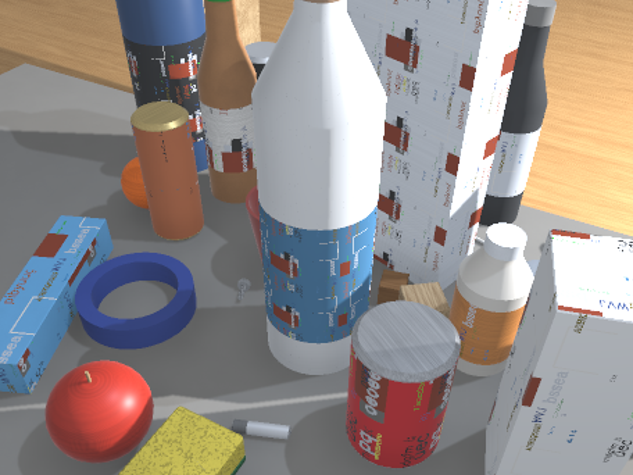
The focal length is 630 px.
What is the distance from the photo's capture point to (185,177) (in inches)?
24.78

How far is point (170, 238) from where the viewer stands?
2.187 ft

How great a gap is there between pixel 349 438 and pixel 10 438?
0.845 feet

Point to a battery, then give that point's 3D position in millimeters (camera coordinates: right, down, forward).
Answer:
[261,429], at (-42, 148, 478)

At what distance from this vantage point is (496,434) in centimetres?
43.5

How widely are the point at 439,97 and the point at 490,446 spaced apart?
0.883 feet

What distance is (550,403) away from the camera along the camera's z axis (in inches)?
13.94

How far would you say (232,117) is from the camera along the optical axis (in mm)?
661

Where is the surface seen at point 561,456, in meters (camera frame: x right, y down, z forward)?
(0.154, 0.137, 0.381)

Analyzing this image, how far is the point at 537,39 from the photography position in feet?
1.913

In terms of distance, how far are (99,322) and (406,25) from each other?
0.350 meters

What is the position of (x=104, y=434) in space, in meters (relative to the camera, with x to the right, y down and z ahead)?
(-0.144, 0.134, 0.430)

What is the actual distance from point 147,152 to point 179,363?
20.0 cm

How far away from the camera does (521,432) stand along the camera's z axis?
376 millimetres

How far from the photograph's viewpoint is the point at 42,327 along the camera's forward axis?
0.529 m
